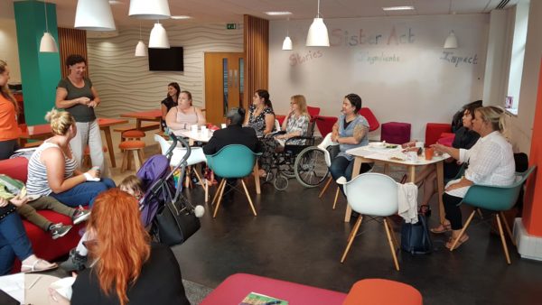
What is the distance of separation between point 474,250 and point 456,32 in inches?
255

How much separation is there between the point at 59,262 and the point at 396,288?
2892mm

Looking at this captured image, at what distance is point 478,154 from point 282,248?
1.90m

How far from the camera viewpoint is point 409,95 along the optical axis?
975 cm

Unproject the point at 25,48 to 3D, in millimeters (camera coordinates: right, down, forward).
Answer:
(-4459, -1897, 7980)

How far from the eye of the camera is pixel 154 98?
1342 cm

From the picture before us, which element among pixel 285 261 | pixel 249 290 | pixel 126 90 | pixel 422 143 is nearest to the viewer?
pixel 249 290

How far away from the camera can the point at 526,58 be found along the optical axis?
5.43m

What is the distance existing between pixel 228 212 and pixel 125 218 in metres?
3.34

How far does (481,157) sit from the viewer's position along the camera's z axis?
372 centimetres

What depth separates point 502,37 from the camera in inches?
331

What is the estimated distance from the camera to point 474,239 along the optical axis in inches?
167

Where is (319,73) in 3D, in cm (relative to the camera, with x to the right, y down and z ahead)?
(115, -189, 1048)

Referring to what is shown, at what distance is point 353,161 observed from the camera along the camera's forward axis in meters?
4.87

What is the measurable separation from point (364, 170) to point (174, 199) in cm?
237

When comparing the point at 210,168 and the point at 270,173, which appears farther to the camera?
the point at 270,173

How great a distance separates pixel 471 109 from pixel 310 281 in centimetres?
254

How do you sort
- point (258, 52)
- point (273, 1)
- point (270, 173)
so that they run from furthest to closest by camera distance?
point (258, 52) → point (273, 1) → point (270, 173)

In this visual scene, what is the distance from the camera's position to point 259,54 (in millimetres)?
10344

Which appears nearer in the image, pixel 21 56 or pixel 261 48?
pixel 21 56

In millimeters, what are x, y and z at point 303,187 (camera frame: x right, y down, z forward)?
(443, 480, 6059)

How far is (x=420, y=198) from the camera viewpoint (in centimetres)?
545

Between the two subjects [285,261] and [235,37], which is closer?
[285,261]
